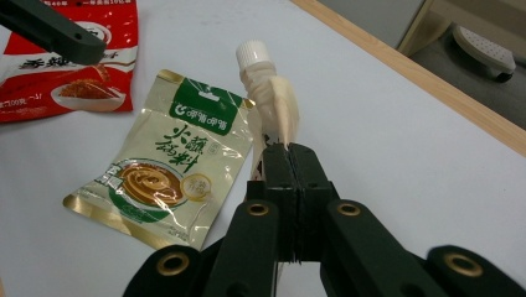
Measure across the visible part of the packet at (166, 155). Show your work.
Physical span: about 17.0 cm
Endpoints: (128, 233), (202, 83)
Span in pixels = sqrt((202 - 128)^2 + (233 - 83)^2) = 167 px
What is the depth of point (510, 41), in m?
1.070
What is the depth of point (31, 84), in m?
0.281
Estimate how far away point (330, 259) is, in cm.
7.2
